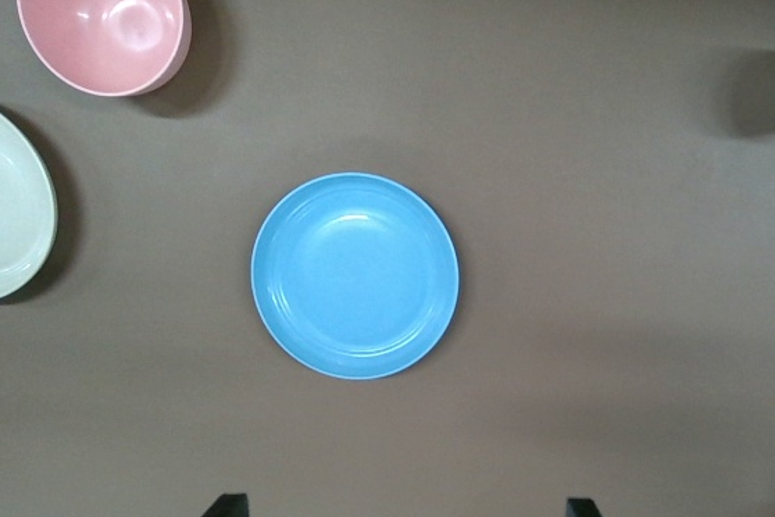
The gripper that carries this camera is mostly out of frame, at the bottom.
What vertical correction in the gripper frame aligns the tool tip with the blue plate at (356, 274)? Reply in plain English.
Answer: The TCP, moving up or down in the gripper frame to center on the blue plate at (356, 274), needs to go 0.056 m up.
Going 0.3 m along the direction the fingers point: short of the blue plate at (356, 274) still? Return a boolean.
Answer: true
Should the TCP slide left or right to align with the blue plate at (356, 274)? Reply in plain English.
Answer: Horizontally, the blue plate at (356, 274) is offset from the gripper to the left.
